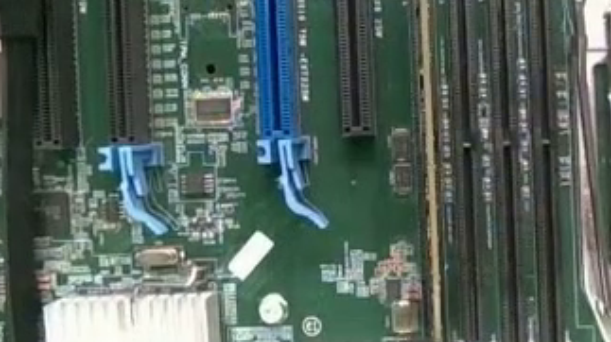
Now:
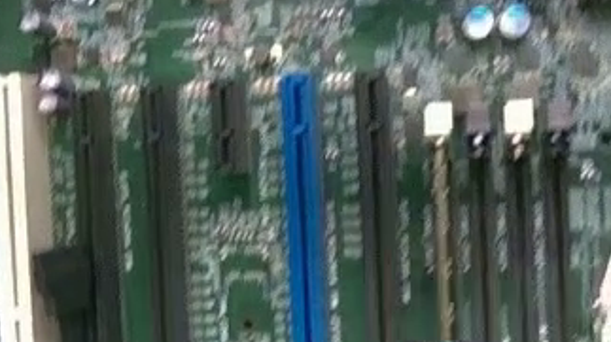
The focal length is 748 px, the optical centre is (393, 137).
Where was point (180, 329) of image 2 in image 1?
[138, 74]
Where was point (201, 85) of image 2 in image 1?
out of view
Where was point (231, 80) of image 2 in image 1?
out of view
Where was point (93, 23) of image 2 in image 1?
out of view
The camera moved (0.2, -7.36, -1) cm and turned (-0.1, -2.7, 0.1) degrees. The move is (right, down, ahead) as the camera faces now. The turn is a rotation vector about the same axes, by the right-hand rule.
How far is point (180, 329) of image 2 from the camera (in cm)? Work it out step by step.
Match in image 1: (138, 74)
Lens distortion: small
With the camera's turn undone = (138, 74) rotated by (0.1, 2.7, -0.1) degrees = (177, 74)
Disparity in y = 74 - 329 = -255 px
Pixels from centre = 74 - 137 = -63 px
Depth = (focal length * move down - pixels from centre * move ahead) / disparity = (748 * (-7.36) - (-63) * (-1)) / (-255) = (-5505.28 - 63) / (-255) = -5568.28 / (-255) = 21.8 cm
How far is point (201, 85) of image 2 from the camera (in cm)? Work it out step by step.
Match in image 1: out of view, so can't triangulate
Depth: about 21.5 cm
